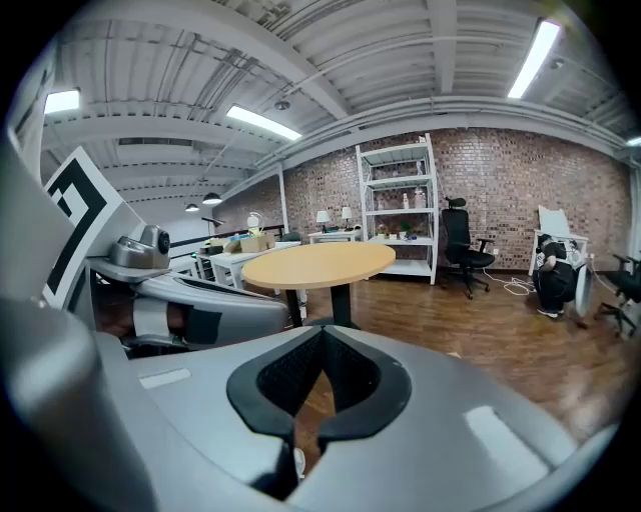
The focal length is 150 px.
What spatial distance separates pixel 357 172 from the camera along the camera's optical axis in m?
2.586

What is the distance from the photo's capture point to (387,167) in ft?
7.499

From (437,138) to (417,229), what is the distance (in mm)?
1543

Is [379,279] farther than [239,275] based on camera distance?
Yes

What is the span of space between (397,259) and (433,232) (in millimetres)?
754

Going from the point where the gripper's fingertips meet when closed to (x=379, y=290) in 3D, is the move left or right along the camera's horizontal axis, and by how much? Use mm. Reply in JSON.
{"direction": "right", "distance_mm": 740}

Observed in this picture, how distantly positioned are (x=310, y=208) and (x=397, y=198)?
1.801 metres

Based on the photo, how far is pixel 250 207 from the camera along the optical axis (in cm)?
451.3

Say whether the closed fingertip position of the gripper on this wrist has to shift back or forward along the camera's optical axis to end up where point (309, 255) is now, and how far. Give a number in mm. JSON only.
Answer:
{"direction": "forward", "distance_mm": 927}

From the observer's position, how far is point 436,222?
159.2 centimetres

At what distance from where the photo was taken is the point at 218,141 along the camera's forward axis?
2020 millimetres

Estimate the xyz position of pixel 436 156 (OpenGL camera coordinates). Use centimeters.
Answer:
(177.0, 149.4, -180.1)

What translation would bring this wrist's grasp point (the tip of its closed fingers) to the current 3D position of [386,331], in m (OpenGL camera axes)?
(0.546, -0.631, -1.043)

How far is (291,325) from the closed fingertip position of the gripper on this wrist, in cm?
145.0

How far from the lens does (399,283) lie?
1.978 metres

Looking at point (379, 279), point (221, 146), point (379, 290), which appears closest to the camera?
point (379, 290)

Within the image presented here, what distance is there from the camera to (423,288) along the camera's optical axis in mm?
1728

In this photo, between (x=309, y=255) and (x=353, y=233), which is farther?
(x=353, y=233)

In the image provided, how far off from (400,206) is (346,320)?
2.197 m

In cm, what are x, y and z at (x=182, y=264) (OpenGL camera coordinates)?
(-138.1, -12.6, -117.1)

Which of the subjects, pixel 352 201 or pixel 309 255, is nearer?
pixel 309 255

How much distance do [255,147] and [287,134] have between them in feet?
4.184

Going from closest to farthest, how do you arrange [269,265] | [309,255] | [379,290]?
[269,265] → [309,255] → [379,290]

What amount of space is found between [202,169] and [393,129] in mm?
4629

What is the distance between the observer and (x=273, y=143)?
303.3 centimetres

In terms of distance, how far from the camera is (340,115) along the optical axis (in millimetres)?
1884

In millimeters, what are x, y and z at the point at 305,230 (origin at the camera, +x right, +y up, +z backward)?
(-398, 499, -3493)
